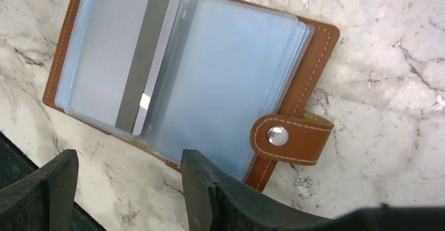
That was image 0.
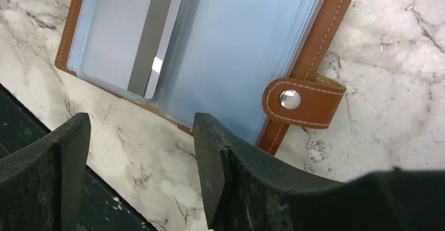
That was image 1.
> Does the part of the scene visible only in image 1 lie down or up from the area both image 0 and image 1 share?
down
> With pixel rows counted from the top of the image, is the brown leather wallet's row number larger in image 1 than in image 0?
no
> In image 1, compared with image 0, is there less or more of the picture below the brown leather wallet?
more
